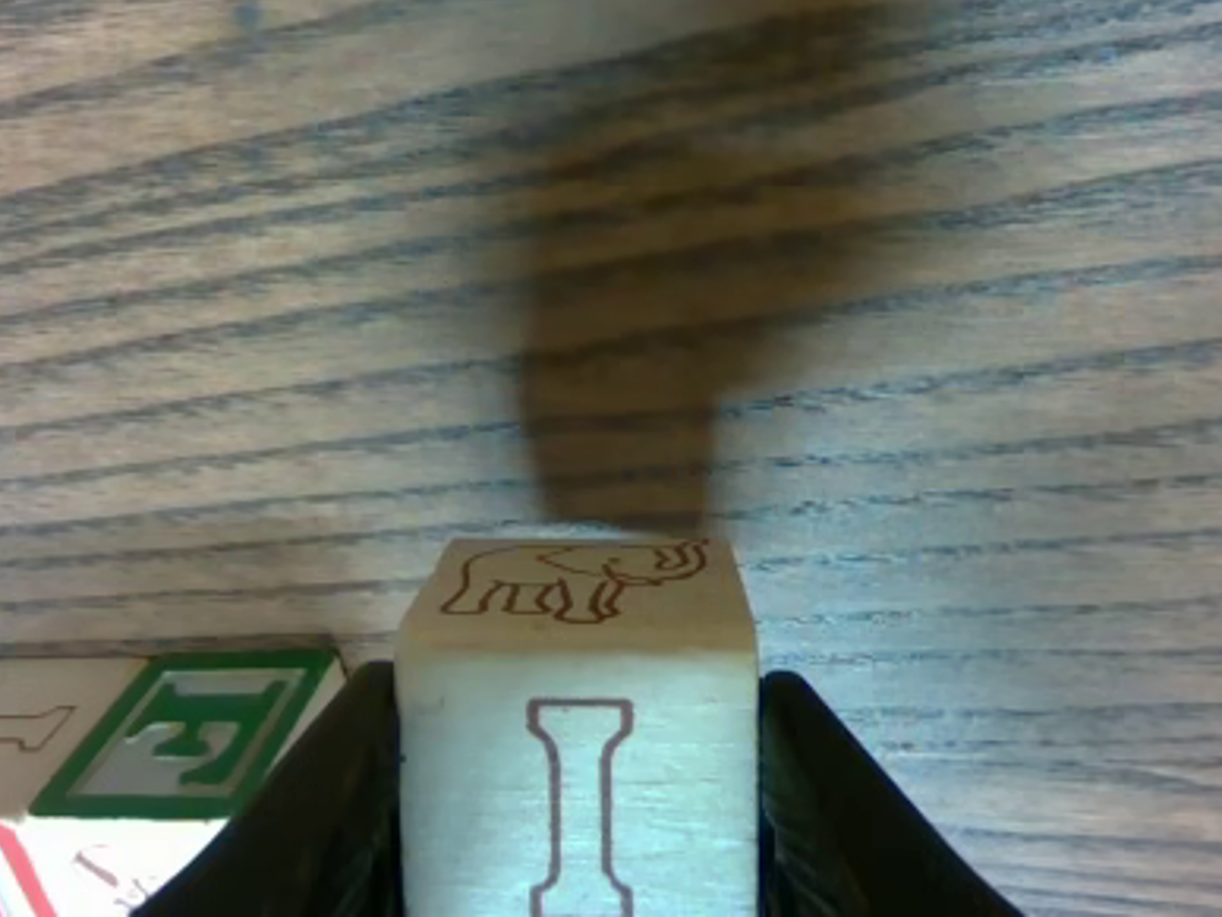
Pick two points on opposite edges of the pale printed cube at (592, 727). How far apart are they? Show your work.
Real size ≈ 2.8 cm
Edges: (404, 727), (754, 727)
Apparent size = 754 − 404 = 350 px
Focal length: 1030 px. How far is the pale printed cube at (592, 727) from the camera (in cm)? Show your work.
Distance = focal length × real size / apparent size = 1030 × 2.8 / 350 = 8.2 cm
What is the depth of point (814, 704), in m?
0.085
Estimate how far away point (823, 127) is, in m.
0.106
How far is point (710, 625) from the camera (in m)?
0.085
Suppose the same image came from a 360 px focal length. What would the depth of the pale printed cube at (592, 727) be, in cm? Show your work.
Distance = focal length × real size / apparent size = 360 × 2.8 / 350 = 2.9 cm
